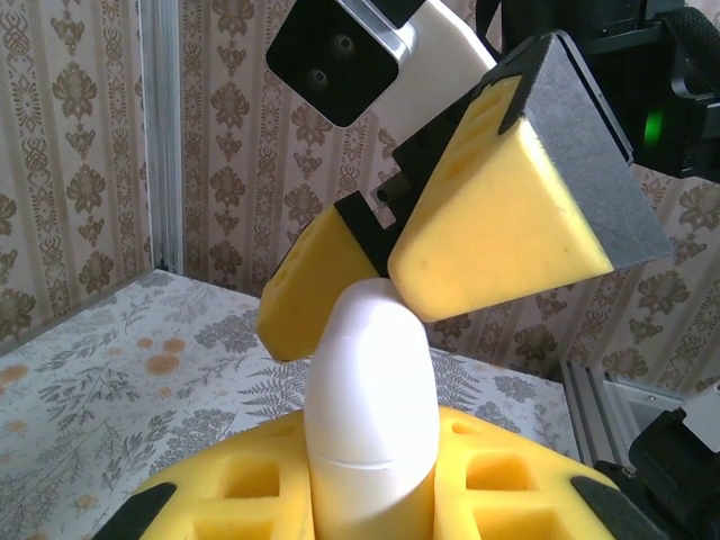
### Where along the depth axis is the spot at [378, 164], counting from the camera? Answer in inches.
26.5 inches

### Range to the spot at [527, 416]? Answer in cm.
58.3 centimeters

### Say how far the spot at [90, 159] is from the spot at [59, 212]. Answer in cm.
8.9 centimeters

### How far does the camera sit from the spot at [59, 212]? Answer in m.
0.602 meters

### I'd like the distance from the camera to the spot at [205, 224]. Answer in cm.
80.0 centimeters

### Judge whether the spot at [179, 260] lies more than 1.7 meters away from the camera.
no

